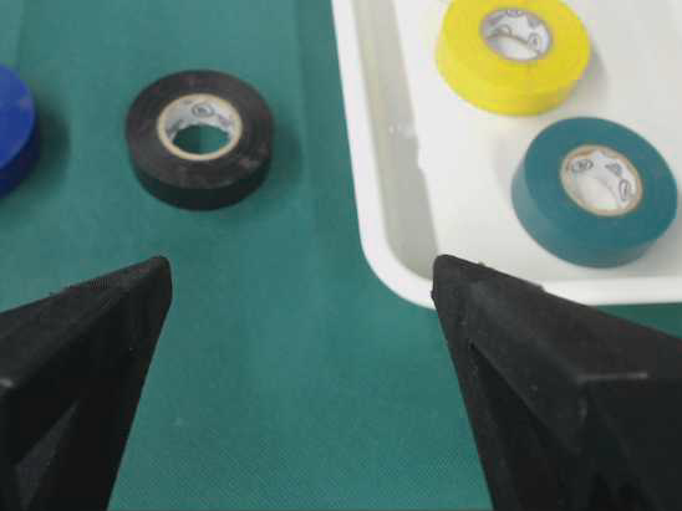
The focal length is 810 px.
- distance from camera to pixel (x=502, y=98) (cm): 39.0
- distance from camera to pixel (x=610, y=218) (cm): 35.3
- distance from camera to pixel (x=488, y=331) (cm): 12.3
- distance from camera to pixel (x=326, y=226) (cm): 35.8
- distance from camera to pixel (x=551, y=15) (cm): 40.7
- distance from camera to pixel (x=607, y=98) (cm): 41.3
